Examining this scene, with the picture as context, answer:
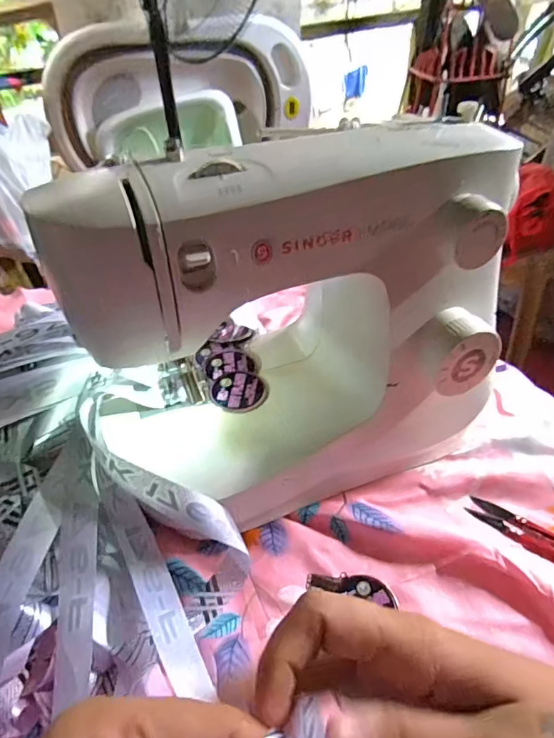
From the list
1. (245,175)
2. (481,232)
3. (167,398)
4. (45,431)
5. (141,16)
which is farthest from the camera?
(141,16)

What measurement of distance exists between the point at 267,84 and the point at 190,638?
5.465 feet

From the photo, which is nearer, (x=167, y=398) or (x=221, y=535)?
(x=221, y=535)

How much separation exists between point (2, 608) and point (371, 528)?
274 millimetres

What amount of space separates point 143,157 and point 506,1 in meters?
1.20

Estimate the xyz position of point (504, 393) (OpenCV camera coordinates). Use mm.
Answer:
(249, 28, 520)

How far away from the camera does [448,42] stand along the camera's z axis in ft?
5.37

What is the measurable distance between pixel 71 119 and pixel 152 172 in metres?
1.46

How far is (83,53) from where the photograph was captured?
139.6cm

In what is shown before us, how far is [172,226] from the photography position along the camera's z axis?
275mm

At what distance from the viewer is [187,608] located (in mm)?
343

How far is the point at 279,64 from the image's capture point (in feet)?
5.02

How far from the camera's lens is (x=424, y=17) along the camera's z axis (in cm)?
155.9

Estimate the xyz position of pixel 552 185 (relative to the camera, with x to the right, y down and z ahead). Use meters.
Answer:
(0.592, -0.393, 1.039)

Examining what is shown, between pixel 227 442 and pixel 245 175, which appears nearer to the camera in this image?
pixel 245 175

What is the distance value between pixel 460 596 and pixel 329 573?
0.328 feet

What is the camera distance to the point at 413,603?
0.35 meters

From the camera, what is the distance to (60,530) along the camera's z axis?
1.098ft

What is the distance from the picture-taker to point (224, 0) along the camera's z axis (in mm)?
1335

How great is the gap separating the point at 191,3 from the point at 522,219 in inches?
40.42

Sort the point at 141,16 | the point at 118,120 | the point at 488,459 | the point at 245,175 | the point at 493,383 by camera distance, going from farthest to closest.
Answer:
1. the point at 118,120
2. the point at 141,16
3. the point at 493,383
4. the point at 488,459
5. the point at 245,175

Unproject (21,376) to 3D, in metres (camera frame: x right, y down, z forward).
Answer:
(-0.211, 0.007, 0.384)
